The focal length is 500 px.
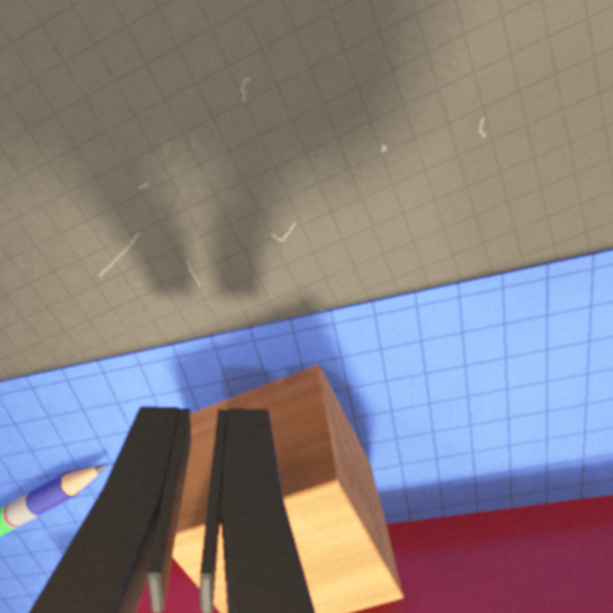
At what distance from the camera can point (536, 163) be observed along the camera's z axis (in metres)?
0.130

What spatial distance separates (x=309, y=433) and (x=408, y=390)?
1.73 inches

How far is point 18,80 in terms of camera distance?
11.1cm

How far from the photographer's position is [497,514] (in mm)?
184

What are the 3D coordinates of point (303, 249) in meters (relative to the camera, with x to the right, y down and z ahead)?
(-0.001, -0.015, 0.136)

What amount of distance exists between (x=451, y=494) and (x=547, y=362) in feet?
0.193

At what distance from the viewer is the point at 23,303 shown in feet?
0.451

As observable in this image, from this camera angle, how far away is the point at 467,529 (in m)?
0.180

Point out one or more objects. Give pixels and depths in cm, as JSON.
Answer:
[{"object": "block", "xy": [312, 494], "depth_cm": 11.3}]

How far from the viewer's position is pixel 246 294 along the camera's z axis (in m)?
0.141

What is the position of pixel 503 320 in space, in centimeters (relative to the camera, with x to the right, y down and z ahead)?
(5.6, 0.4, 14.9)

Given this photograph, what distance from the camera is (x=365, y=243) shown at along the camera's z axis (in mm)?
136

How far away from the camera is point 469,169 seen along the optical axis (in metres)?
0.129

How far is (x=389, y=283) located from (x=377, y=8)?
0.067 metres
